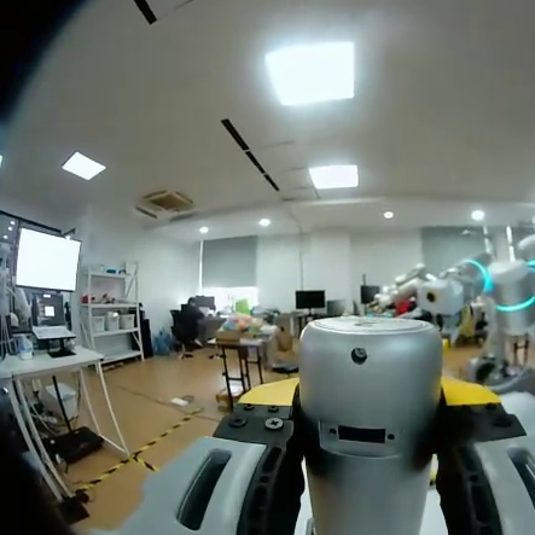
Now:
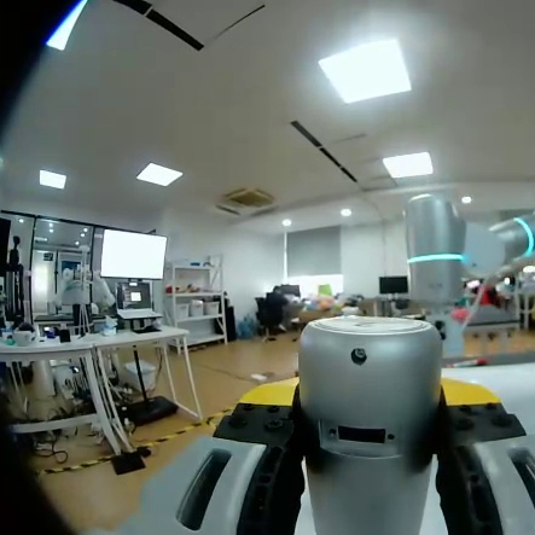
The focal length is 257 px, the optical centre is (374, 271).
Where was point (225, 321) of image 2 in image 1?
[141, 336]
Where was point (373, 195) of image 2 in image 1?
[294, 205]
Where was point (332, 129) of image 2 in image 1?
[262, 132]
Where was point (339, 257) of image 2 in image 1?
[255, 269]
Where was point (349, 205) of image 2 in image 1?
[268, 215]
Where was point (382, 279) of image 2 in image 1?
[298, 293]
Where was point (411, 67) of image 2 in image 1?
[358, 72]
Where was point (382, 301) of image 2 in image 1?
[298, 316]
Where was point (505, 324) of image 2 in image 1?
hidden
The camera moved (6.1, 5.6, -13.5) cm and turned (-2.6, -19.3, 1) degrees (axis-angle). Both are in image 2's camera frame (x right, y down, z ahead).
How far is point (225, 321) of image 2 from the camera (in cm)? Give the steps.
In image 1: (141, 336)
Lens distortion: too large to triangulate
Depth by eye ≈ 432.7 cm
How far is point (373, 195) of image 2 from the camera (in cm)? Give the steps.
In image 1: (294, 205)
Lens distortion: small
With the camera's turn undone = (294, 205) rotated by (2.6, 19.3, -1) degrees = (381, 196)
Disparity in x = 381 - 373 = 8 px, too small to triangulate
Depth by eye ≈ 419.9 cm
